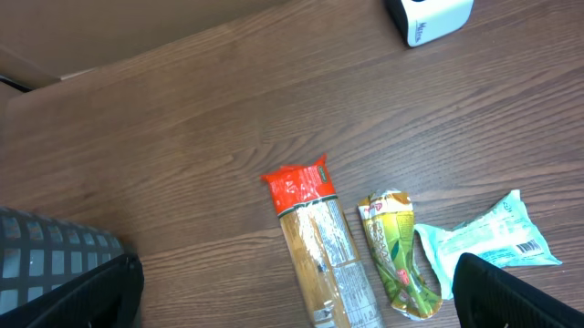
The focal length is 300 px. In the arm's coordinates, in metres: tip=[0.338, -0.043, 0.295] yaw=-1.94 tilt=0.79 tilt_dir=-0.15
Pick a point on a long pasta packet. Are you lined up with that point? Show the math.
Long pasta packet: at (335, 287)
Where the gripper would land, going straight down: (340, 263)
Offset right in the picture ≈ -0.007 m
Offset up in the picture ≈ -0.026 m
Picture right, in the arm's axes = (cos(yaw), sin(yaw)) = (cos(-1.94), sin(-1.94)) = (-0.361, -0.933)
Picture up, in the arm's axes = (-sin(yaw), cos(yaw)) = (0.933, -0.361)
Move = offset right * picture right + offset up * picture up = -0.007 * (-0.361, -0.933) + (-0.026) * (0.933, -0.361) = (-0.022, 0.016) m
Goal = tip + move = (0.338, -0.043) + (-0.022, 0.016) = (0.316, -0.027) m
Distance to move = sqrt((-0.022)^2 + 0.016^2) = 0.027 m
Lined up (within 0.02 m)? 0.027 >= 0.02, so no
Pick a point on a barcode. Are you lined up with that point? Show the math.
Barcode: at (530, 246)
Where the gripper would land, going straight down: (340, 263)
Offset right in the picture ≈ 0.203 m
Offset up in the picture ≈ 0.018 m
Picture right, in the arm's axes = (cos(yaw), sin(yaw)) = (cos(-1.94), sin(-1.94)) = (-0.361, -0.933)
Picture up, in the arm's axes = (-sin(yaw), cos(yaw)) = (0.933, -0.361)
Move = offset right * picture right + offset up * picture up = 0.203 * (-0.361, -0.933) + 0.018 * (0.933, -0.361) = (-0.056, -0.196) m
Goal = tip + move = (0.338, -0.043) + (-0.056, -0.196) = (0.282, -0.239) m
Distance to move = sqrt((-0.056)^2 + (-0.196)^2) = 0.204 m
Lined up (within 0.02 m)? 0.204 >= 0.02, so no
